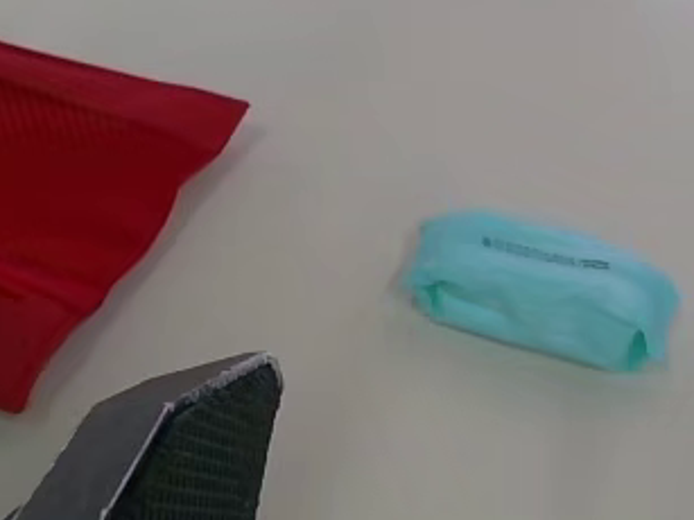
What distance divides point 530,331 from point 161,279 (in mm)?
127

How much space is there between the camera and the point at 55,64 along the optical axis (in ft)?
1.292

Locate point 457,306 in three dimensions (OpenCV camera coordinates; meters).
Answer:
(0.039, 0.016, 0.309)

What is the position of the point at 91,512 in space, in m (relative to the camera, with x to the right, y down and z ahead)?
(-0.018, 0.018, 0.065)

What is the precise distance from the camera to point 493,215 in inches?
12.92

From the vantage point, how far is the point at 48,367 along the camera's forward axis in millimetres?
280

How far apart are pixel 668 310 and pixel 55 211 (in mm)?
220

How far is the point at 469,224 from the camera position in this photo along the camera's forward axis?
32.5 centimetres

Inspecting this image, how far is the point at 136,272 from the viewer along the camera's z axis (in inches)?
12.49

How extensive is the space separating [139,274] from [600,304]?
15.8 cm

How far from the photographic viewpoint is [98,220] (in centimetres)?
32.6

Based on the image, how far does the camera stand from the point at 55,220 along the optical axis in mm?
323

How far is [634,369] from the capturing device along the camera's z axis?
0.975 feet

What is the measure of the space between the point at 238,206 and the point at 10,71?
10.9 centimetres

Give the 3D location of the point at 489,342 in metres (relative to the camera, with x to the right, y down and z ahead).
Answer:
(0.049, 0.028, 0.305)

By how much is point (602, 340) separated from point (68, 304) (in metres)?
0.174

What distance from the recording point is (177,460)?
7.4cm
